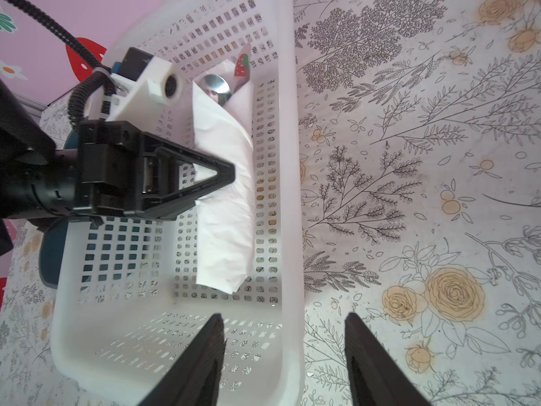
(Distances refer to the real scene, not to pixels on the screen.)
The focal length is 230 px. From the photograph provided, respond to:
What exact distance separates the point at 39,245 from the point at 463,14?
0.799 metres

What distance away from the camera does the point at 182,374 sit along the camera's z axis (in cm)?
6.6

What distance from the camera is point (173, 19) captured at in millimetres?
273

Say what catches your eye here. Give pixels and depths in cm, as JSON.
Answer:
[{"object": "paper napkin", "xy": [224, 225], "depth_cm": 19.9}, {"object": "spoon", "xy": [214, 88], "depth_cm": 22.0}, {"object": "white basket", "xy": [288, 158], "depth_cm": 15.2}]

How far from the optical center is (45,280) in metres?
0.347

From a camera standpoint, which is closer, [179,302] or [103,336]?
[103,336]

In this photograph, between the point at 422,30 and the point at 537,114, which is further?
the point at 422,30

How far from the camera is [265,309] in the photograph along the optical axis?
249 mm

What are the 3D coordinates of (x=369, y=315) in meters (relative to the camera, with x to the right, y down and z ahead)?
(0.090, 0.095, 0.202)

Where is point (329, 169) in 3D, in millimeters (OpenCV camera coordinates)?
(64, -34, 243)

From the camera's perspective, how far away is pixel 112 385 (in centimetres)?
19.2

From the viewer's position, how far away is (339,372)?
0.675 ft

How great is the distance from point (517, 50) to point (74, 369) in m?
0.468

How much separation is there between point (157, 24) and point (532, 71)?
38.2 centimetres

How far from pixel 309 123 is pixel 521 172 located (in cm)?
19.1

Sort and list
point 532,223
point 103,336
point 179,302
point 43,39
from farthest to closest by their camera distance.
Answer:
point 43,39, point 179,302, point 103,336, point 532,223

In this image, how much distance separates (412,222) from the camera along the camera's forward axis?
19.7 centimetres

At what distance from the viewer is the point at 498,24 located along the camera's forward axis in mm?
189
